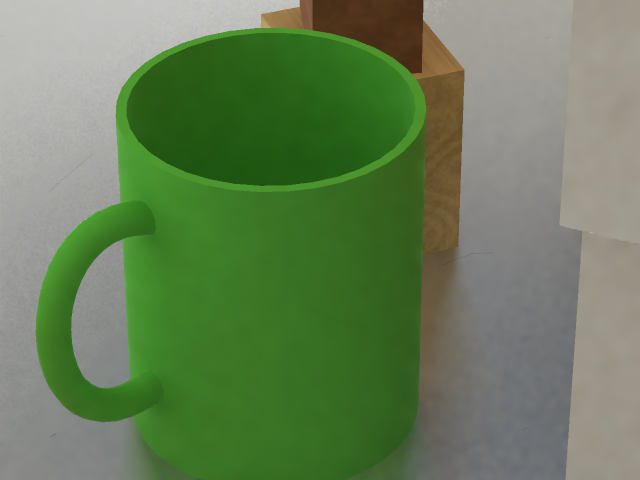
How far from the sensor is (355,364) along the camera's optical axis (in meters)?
0.74

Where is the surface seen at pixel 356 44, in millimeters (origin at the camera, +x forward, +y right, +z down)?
(761, 11, -57)

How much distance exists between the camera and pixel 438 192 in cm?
84.3

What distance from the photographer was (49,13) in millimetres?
986

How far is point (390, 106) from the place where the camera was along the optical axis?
2.488 ft

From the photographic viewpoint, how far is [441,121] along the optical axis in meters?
0.83

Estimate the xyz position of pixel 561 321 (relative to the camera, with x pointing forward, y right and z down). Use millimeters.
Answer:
(825, 77, 26)

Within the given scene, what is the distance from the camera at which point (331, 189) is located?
2.298 feet

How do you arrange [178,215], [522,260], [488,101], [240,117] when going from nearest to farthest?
[178,215], [240,117], [522,260], [488,101]

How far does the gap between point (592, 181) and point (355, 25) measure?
167 mm

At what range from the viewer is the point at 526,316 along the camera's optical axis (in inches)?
32.56

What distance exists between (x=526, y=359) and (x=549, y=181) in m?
0.10

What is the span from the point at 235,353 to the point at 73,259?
5.5cm

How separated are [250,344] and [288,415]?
27 mm

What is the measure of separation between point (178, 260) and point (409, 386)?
90mm

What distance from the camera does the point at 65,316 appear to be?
0.71 meters

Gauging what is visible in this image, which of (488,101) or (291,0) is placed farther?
(291,0)

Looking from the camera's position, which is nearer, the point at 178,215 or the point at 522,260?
the point at 178,215

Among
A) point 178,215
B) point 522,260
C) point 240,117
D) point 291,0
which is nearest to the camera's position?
point 178,215

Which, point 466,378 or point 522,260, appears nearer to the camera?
point 466,378

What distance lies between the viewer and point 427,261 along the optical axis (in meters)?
0.85

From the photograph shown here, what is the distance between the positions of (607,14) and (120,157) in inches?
6.42

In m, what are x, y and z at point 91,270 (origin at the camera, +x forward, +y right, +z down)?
(0.848, -0.075, 0.010)
